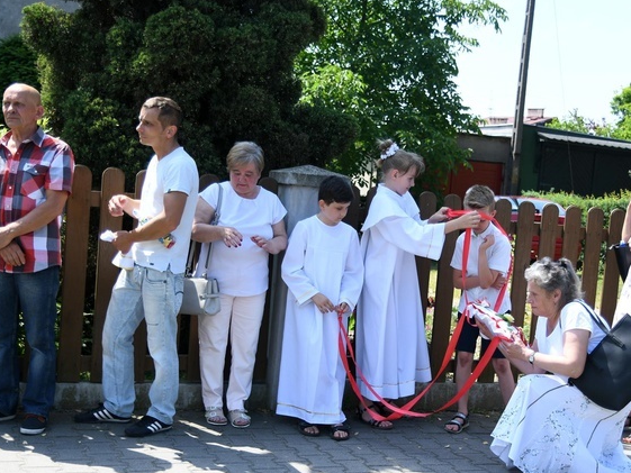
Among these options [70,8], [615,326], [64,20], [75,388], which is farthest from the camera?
[70,8]

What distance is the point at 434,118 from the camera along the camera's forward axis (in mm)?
21726

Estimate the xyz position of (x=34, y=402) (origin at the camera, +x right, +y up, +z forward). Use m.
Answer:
(-1.75, -1.04, 5.48)

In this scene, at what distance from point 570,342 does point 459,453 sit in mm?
1257

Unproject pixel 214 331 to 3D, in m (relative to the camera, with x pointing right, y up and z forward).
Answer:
(-0.69, -0.65, 5.93)

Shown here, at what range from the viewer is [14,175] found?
211 inches

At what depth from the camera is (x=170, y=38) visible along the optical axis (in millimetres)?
6573

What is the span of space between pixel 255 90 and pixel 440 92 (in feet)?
49.7

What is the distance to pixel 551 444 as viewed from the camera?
16.7 ft

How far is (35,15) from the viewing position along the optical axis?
23.2 feet

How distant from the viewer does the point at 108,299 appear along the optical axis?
6.08 m

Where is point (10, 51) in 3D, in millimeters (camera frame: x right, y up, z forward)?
(-3962, 2413, 11550)

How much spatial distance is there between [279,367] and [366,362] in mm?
629

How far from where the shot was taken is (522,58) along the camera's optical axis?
2317 centimetres

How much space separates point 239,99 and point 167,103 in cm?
153

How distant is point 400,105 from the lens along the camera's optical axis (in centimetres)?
2141

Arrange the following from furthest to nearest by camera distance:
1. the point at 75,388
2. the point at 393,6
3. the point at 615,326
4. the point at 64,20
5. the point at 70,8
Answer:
the point at 393,6
the point at 70,8
the point at 64,20
the point at 75,388
the point at 615,326

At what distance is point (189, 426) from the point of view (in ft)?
19.2

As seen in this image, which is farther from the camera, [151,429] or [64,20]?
[64,20]

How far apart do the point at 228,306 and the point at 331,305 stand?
695 mm

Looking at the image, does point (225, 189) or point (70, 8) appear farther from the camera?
point (70, 8)

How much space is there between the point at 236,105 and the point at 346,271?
1778 mm

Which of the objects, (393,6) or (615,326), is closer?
(615,326)
